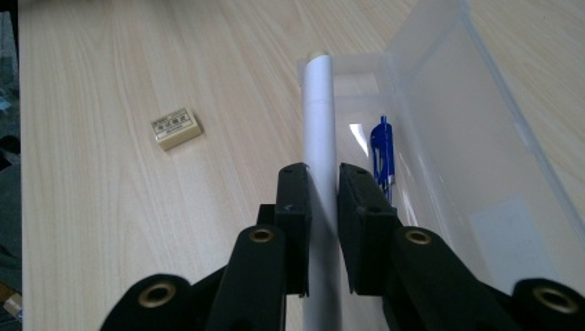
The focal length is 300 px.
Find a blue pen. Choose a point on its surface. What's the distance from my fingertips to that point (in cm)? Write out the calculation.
Where the fingertips would meet: at (315, 182), depth ≈ 11.2 cm
Blue pen: at (382, 156), depth ≈ 21.6 cm
Ahead = object depth - fingertip depth = 21.6 - 11.2 = 10.4 cm
Right of the fingertips ≈ 5.6 cm
Down from the fingertips ≈ -1.3 cm
Total distance = √(ahead² + right² + down²) = √(10.4² + 5.6² + (-1.3)²) = 11.9 cm
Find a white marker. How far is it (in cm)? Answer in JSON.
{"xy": [320, 130], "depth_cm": 10.6}
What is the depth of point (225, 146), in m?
0.231
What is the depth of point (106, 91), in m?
0.256
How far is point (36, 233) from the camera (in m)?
0.201
